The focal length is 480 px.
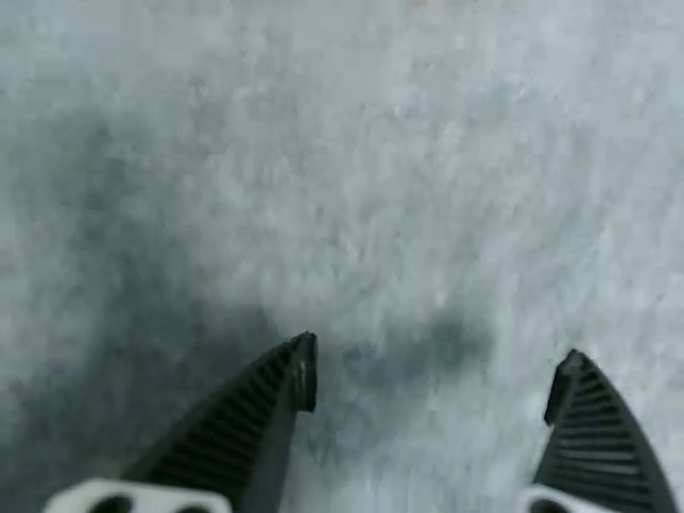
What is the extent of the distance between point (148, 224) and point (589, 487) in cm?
13.6

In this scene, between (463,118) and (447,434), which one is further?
(463,118)

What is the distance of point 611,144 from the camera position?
0.16m

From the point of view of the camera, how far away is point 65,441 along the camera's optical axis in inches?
5.40

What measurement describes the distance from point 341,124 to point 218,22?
0.06 m

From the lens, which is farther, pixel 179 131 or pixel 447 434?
pixel 179 131

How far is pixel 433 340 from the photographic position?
141 millimetres

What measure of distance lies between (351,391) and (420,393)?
0.78 inches

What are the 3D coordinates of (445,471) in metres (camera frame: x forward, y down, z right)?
(0.132, 0.059, 0.025)

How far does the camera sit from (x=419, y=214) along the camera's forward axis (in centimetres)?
15.1

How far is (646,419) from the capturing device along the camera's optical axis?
133mm

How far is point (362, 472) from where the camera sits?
13.3 cm

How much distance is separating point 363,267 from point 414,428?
0.05 metres

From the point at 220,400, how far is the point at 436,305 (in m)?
0.07

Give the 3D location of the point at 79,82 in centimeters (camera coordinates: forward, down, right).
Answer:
(16.9, -6.1, -9.6)

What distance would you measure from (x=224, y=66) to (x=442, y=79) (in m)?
0.07

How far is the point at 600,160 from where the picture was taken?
0.15 m

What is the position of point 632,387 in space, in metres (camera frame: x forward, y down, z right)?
(0.136, 0.037, 0.078)

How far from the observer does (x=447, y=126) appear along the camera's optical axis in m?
0.16

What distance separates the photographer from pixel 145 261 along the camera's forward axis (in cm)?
15.0
